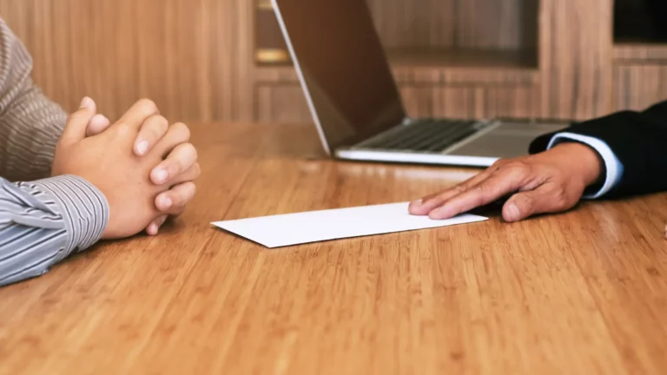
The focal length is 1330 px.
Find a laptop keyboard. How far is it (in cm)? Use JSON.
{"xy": [425, 135], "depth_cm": 167.9}
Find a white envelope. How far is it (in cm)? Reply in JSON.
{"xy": [336, 223], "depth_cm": 121.4}
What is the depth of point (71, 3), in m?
1.966
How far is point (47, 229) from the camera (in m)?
1.084
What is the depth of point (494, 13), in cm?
227.5
